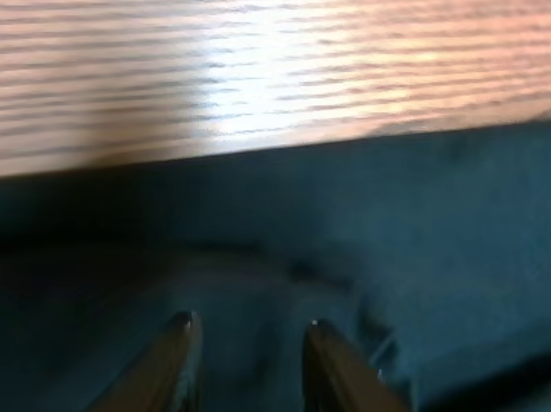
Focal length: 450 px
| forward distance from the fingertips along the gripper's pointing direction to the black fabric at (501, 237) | 7.3 centimetres |
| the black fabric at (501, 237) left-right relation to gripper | right |
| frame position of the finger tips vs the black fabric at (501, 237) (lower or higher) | lower |
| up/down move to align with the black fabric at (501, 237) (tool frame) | down: 2.4 centimetres |
